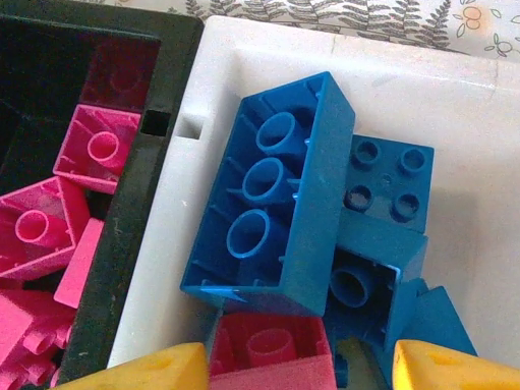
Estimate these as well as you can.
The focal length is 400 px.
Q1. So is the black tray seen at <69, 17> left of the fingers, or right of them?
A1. Left

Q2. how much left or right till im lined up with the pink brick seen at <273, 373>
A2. Left 0.7 centimetres

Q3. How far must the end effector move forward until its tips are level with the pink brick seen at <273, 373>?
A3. ~0.5 centimetres

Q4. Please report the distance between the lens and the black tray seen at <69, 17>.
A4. ~12.1 centimetres

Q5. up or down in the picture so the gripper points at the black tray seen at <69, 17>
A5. Up

